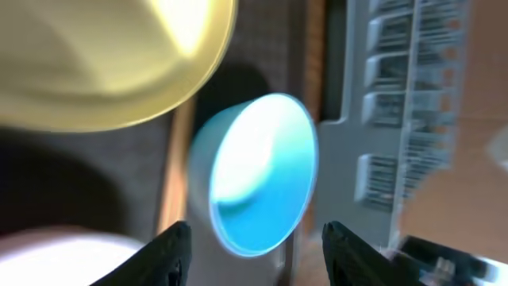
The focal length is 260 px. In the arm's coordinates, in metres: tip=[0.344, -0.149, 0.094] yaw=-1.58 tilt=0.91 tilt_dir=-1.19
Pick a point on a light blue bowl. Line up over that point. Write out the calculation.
Light blue bowl: pixel (252, 162)
Spot straight below the gripper: (129, 180)
Offset right in the picture: about 0.112 m
Offset up in the picture: about -0.006 m (measured parallel to the ground, though from here the point appears above the landing spot)
Picture right, in the arm's axes = (cos(yaw), sin(yaw)) = (cos(-1.58), sin(-1.58)) = (-0.009, -1.000)
Picture up, in the arm's axes = (-sin(yaw), cos(yaw)) = (1.000, -0.009)
Move = offset right * picture right + offset up * picture up = 0.112 * (-0.009, -1.000) + (-0.006) * (1.000, -0.009) = (-0.007, -0.112) m
Goal = tip + move = (0.344, -0.149) + (-0.007, -0.112) = (0.337, -0.261) m
Distance to move = sqrt((-0.007)^2 + (-0.112)^2) = 0.112 m
Lined up already (within 0.02 m)? 0.112 >= 0.02, so no
